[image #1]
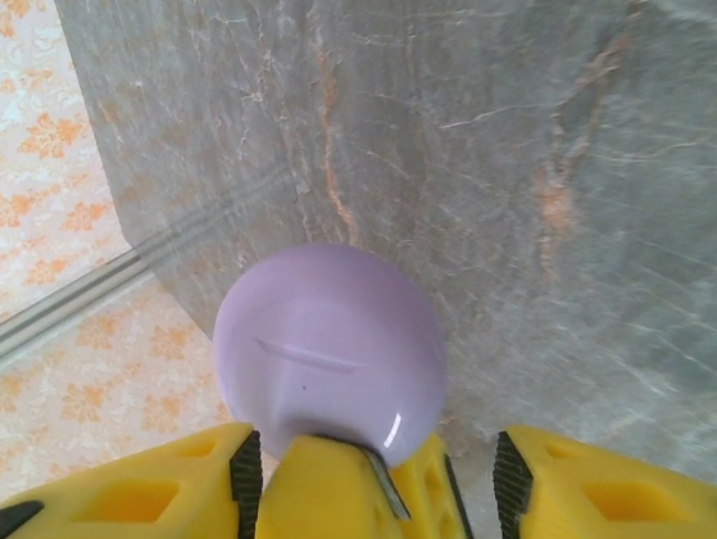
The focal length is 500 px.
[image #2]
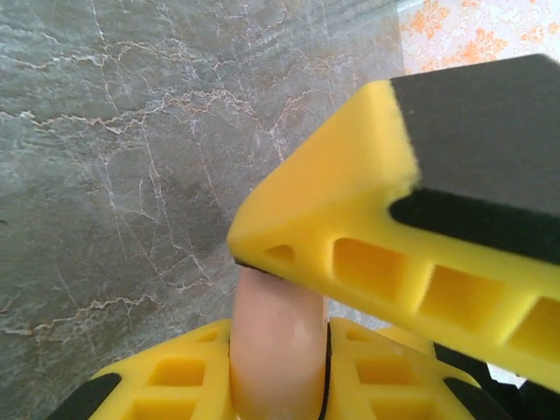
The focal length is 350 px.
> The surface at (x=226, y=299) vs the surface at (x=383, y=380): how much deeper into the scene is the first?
64 mm
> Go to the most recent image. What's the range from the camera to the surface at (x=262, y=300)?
65 mm
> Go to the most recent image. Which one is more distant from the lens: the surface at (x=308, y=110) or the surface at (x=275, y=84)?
the surface at (x=308, y=110)
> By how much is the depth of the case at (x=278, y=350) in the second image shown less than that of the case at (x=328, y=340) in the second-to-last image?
35 mm
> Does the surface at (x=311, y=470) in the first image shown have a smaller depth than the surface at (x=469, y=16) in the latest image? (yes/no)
yes
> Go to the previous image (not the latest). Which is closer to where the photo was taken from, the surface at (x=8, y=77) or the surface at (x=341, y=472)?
the surface at (x=341, y=472)
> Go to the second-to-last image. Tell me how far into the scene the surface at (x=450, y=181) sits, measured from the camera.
177 mm
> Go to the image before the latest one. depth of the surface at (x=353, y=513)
88 mm
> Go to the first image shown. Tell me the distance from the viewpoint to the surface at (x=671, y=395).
160 mm
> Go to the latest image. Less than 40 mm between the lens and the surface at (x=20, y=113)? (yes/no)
no
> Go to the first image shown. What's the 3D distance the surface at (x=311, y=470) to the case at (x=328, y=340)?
24 mm
